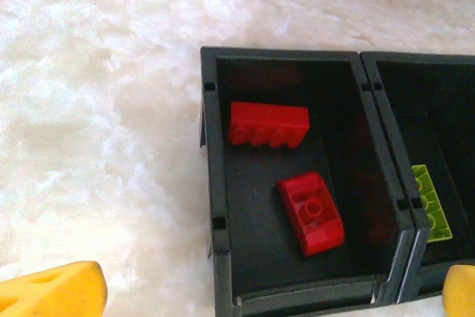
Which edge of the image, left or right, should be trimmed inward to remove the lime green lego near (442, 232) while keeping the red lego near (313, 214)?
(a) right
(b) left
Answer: a
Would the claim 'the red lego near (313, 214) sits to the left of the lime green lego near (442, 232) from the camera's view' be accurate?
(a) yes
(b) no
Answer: a
